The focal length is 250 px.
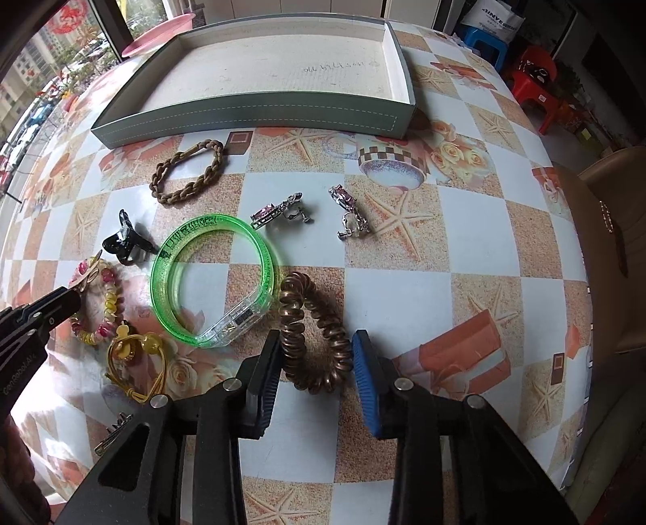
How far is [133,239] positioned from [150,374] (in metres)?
0.100

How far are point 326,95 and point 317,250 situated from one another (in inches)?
4.56

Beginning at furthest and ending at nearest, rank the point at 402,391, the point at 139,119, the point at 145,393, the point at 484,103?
the point at 484,103
the point at 139,119
the point at 145,393
the point at 402,391

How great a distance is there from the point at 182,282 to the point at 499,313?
0.755 ft

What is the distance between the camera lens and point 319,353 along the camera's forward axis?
0.141 metres

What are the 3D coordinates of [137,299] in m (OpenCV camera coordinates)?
(-0.136, 0.018, 0.152)

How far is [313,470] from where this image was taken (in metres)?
0.123

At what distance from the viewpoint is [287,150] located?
0.593 feet

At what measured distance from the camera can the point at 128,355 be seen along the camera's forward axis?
0.440ft

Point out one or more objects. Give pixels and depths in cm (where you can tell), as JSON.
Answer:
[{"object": "table", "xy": [404, 250], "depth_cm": 16.0}, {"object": "bangle", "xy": [214, 278]}, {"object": "coil tie", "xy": [319, 335]}, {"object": "tray", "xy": [259, 121], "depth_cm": 17.8}]

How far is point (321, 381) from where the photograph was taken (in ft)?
0.433

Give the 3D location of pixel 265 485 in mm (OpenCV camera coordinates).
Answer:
(-34, 140, 119)

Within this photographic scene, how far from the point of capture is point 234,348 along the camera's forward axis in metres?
0.145

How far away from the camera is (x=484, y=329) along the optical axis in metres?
0.145

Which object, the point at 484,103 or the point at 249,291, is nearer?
the point at 249,291

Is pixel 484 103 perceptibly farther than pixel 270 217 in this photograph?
Yes

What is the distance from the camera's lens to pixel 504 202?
170mm

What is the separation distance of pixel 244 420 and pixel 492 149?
0.299 meters
